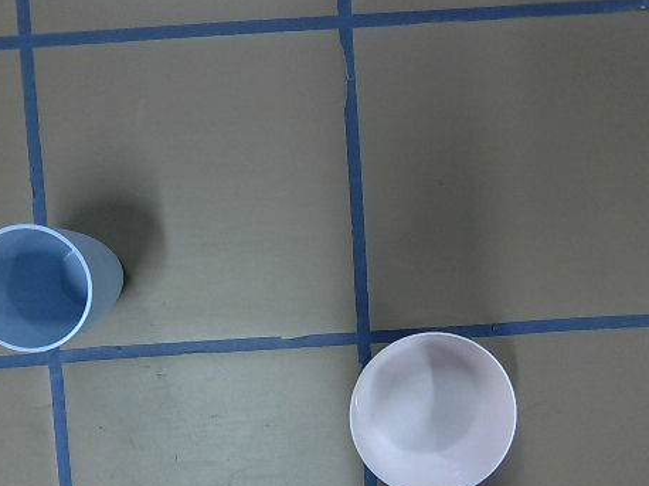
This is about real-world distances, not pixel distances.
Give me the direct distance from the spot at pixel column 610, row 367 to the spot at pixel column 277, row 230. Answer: 0.281 meters
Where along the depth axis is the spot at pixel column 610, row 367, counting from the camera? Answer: 0.509 meters
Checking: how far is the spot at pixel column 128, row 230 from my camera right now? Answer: 0.508 meters
